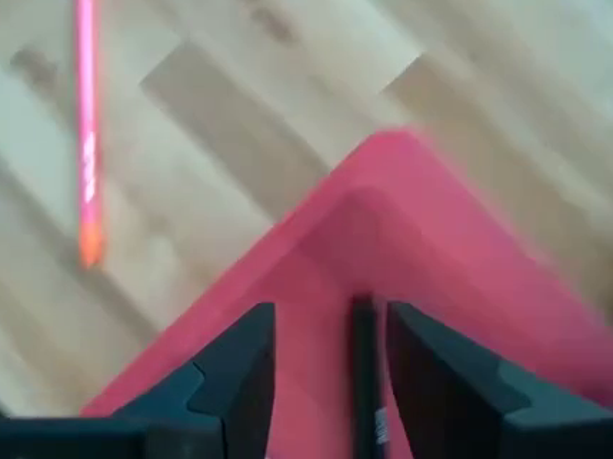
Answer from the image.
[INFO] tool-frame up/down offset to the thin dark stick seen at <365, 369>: down: 99 mm
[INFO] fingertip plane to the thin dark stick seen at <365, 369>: 117 mm
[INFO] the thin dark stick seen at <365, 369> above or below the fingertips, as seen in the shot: below
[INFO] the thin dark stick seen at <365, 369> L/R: right
